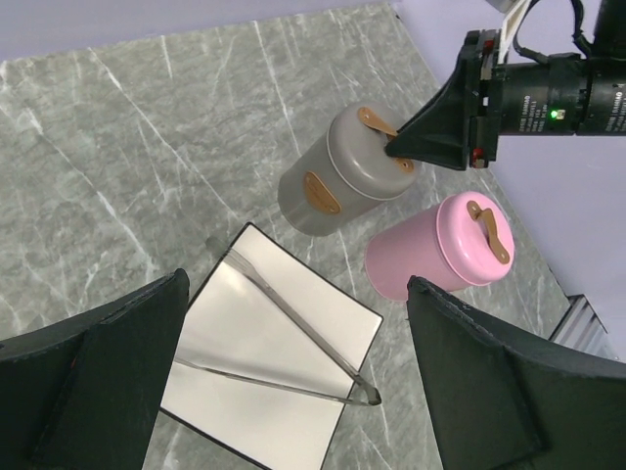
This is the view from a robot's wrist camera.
how far is the white tray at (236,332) away from the gripper tips about 293 mm
how far forward along the tool axis is the pink tin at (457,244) relative to the finger tips about 173 mm
How much lateral travel brings the tool tip in line with the pink tin? right: 158 mm
